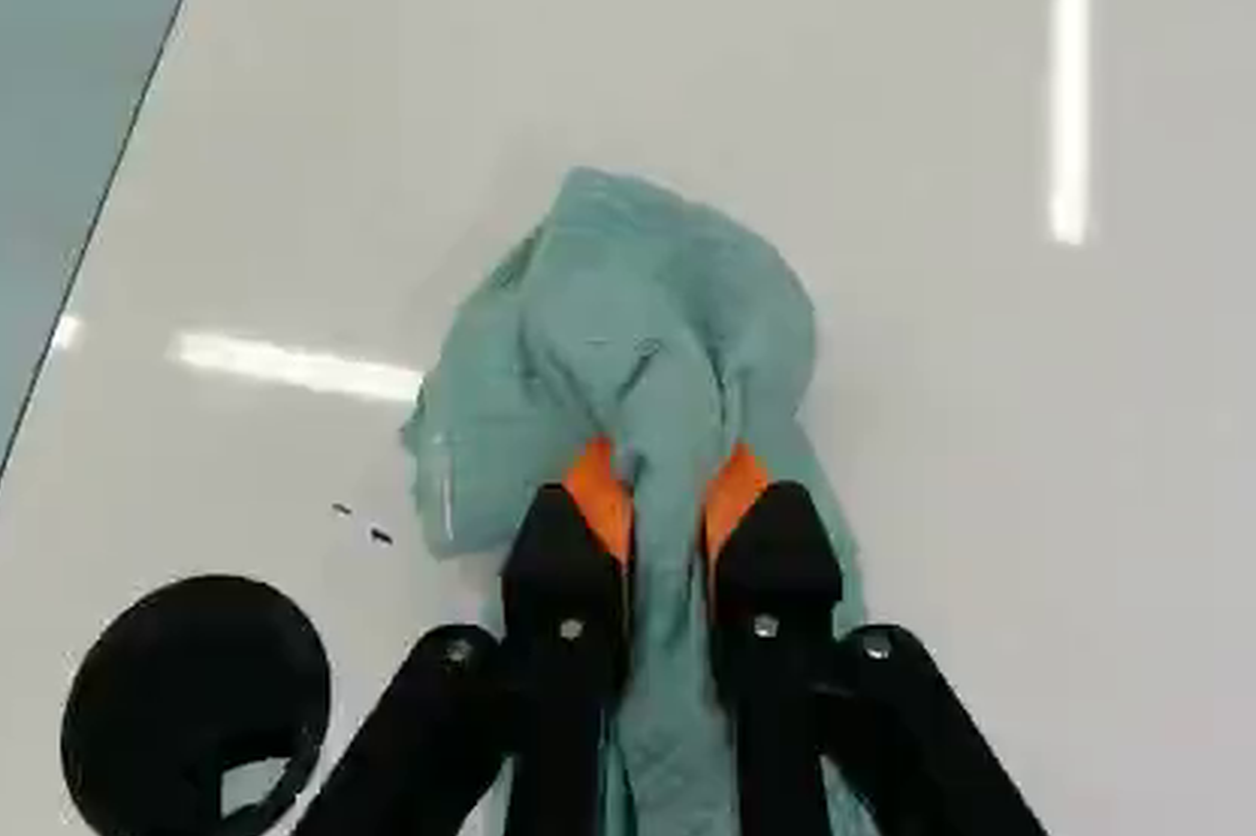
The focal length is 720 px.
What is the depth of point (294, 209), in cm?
30.0
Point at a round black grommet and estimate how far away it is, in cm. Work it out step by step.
Location: (200, 695)
Edges: (74, 685), (318, 755)
Size in the image = √((318 − 74)² + (755 − 685)²) = 254 px
Physical size ≈ 8.9 cm
Distance from the camera = focal length × physical size ÷ size in the image = 720 × 8.9 ÷ 254 = 25.2 cm
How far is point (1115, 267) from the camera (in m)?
0.298
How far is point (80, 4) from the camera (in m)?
1.232
